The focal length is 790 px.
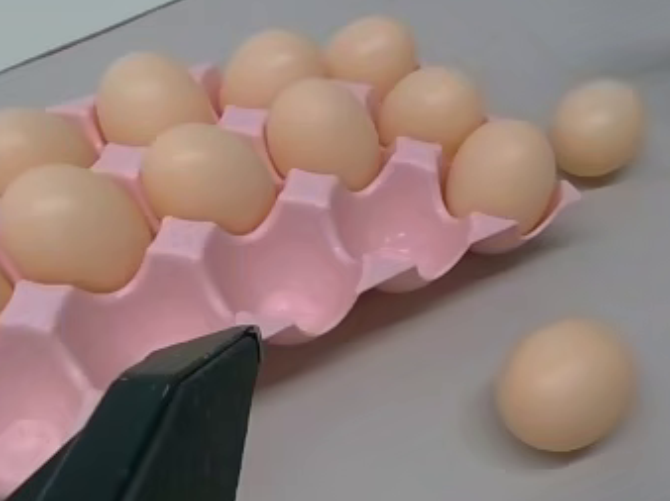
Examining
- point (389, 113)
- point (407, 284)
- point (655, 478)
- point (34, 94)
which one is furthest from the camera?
point (34, 94)

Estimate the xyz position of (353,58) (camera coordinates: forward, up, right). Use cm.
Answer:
(32.4, 7.8, 0.9)

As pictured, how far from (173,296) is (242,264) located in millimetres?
25

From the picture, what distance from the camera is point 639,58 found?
397 millimetres

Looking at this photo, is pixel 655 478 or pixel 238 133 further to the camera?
pixel 238 133

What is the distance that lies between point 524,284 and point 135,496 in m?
0.234

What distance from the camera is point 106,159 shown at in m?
0.274

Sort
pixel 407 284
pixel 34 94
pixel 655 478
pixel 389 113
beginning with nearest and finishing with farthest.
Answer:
1. pixel 655 478
2. pixel 407 284
3. pixel 389 113
4. pixel 34 94

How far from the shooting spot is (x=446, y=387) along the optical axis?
0.818 ft

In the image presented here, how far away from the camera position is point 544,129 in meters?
0.352

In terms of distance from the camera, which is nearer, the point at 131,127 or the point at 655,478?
the point at 655,478

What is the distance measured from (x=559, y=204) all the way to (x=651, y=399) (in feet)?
0.253

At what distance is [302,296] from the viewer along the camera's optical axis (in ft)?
0.861

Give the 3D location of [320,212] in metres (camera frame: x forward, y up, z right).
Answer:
(0.259, 0.012, -0.004)

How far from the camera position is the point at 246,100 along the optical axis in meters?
0.305

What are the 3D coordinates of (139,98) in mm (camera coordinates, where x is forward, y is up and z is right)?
(289, 53, -67)

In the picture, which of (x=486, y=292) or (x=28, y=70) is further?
(x=28, y=70)

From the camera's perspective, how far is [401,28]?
0.332m

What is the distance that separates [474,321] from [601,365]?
0.060 metres

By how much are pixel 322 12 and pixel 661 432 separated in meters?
0.285

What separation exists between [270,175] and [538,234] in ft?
0.353

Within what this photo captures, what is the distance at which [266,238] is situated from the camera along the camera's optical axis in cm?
26.1

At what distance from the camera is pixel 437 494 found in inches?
8.74
